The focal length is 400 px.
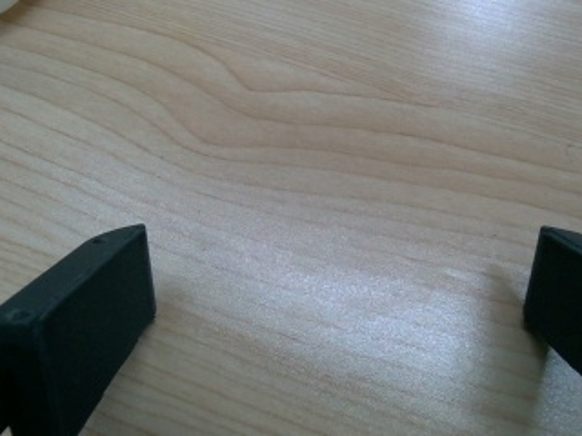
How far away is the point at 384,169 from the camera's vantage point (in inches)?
4.58

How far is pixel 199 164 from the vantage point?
0.119 m

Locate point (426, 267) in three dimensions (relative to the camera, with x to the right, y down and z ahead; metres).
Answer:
(0.036, 0.013, 0.103)

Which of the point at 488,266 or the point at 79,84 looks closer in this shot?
the point at 488,266

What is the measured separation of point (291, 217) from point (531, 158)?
0.075m

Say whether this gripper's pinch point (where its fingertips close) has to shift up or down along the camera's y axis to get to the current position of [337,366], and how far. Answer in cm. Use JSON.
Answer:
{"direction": "down", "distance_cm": 2.9}

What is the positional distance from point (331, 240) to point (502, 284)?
0.150 ft

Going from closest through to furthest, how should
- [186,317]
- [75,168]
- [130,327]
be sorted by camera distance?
1. [130,327]
2. [186,317]
3. [75,168]

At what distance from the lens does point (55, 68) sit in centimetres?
13.9

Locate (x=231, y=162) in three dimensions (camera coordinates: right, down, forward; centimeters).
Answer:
(-1.7, -1.7, 11.9)

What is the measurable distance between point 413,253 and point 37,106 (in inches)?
5.02

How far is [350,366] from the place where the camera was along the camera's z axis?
93 mm

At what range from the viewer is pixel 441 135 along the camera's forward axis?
4.77 inches

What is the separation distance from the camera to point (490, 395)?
0.294ft

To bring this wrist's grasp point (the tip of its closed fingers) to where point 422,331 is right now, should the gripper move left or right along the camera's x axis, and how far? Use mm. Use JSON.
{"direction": "right", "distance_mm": 20}

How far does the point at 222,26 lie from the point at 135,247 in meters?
0.103

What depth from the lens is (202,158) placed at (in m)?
0.120

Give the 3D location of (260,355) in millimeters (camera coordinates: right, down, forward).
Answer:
(-7, 33, 95)

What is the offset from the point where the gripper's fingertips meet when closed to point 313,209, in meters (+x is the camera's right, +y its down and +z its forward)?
(-0.006, -0.009, -0.001)

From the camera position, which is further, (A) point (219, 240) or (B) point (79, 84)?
(B) point (79, 84)

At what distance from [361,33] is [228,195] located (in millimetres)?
79

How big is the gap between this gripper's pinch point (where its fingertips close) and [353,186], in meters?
0.017

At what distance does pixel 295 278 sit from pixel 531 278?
54 mm

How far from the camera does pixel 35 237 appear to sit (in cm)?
11.0

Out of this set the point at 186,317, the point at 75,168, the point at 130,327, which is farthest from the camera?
the point at 75,168

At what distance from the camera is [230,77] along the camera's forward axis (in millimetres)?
134

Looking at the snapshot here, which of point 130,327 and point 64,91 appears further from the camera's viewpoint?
point 64,91
